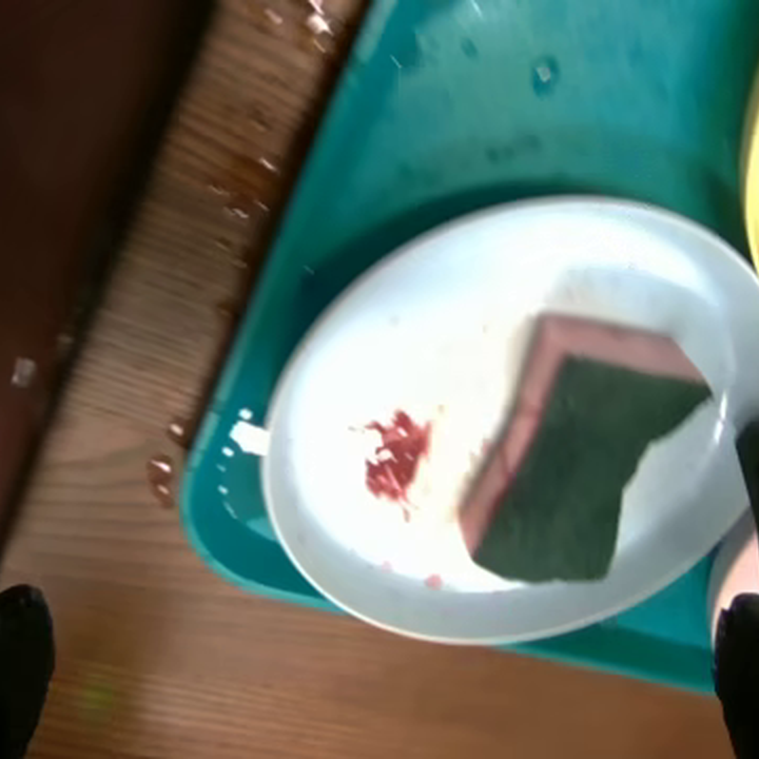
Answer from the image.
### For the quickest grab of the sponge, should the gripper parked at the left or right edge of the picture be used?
Right

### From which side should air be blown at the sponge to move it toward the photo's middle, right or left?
Right

